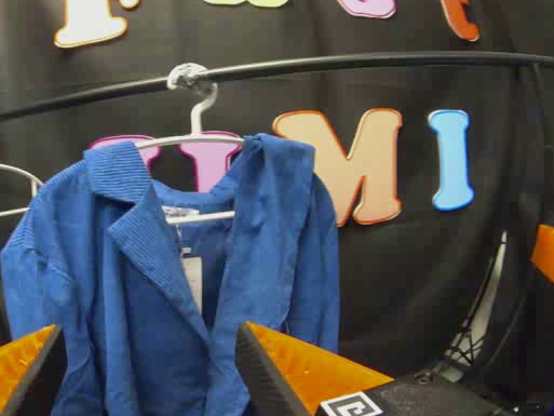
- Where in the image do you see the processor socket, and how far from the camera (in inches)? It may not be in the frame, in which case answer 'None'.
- None
- quick q: the spot at pixel (393, 251) farther from cam than the black rail at (277, 70)? Answer yes or no. It may not be in the frame, in which case answer 'None'.
- Yes
